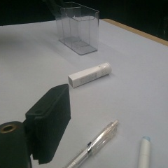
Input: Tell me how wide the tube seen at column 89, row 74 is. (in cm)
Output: 2.5 centimeters.
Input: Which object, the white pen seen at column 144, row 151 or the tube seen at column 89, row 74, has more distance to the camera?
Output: The tube.
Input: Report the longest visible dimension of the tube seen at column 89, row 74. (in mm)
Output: 92 millimeters.
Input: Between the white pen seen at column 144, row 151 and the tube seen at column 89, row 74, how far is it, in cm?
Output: 16.7 centimeters.
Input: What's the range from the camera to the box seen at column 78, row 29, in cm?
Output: 35.7 centimeters.
